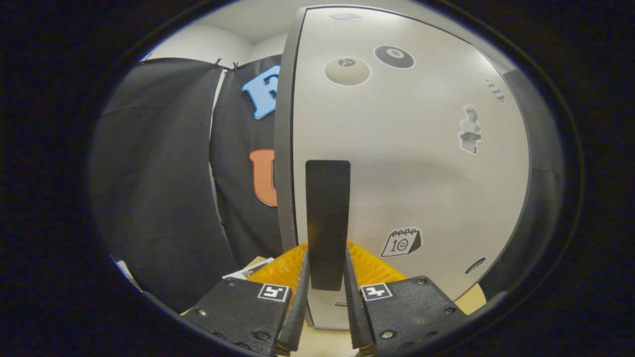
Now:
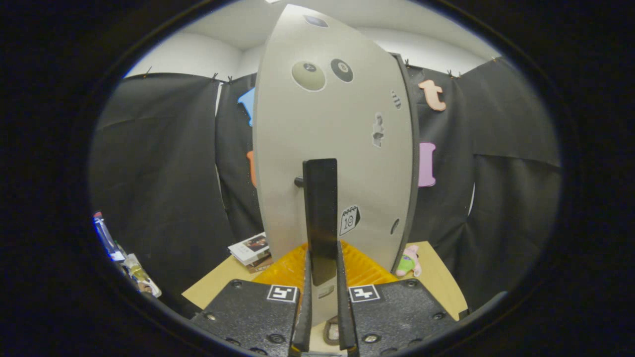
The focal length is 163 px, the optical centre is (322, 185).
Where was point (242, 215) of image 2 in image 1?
[242, 231]
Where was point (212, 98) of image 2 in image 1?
[212, 86]
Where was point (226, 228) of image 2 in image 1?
[224, 244]
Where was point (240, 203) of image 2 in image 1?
[239, 217]
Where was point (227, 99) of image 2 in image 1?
[230, 88]
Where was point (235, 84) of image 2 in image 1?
[241, 70]
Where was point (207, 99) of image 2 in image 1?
[205, 87]
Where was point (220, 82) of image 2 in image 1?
[223, 69]
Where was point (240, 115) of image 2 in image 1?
[243, 106]
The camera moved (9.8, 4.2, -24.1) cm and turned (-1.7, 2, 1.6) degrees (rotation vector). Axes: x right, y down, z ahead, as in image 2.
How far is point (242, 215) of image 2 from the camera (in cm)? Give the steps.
Same point in image 1: (242, 231)
Lens distortion: too large to triangulate
Depth by eye ≈ 101.2 cm
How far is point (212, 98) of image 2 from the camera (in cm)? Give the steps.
Same point in image 1: (212, 86)
Lens distortion: too large to triangulate
Depth by eye ≈ 85.2 cm
